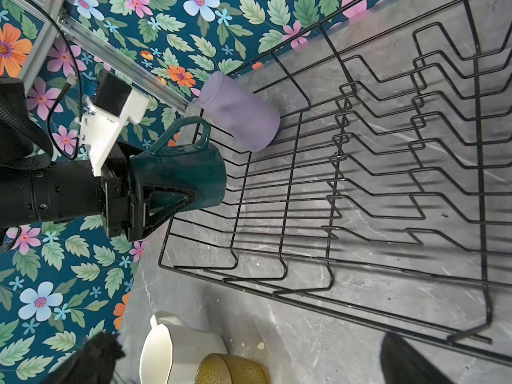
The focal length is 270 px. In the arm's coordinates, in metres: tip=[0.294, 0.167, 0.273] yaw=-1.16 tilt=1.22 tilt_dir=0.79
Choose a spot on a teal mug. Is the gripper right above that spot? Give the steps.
Teal mug: at (187, 169)
Going straight down, the gripper lands at: (440, 366)
Gap right in the picture ≈ -0.146 m
Gap up in the picture ≈ 0.189 m
Picture right, in the arm's axes = (cos(yaw), sin(yaw)) = (cos(-1.16), sin(-1.16)) = (0.399, -0.917)
Picture up, in the arm's axes = (-sin(yaw), cos(yaw)) = (0.917, 0.399)
Move = gap right × picture right + gap up × picture up = -0.146 × (0.399, -0.917) + 0.189 × (0.917, 0.399) = (0.115, 0.209) m
Goal = tip + move = (0.294, 0.167) + (0.115, 0.209) = (0.409, 0.376) m
Length of the move = √(0.115² + 0.209²) = 0.239 m
Lined up (within 0.02 m)? 0.239 ≥ 0.02, so no
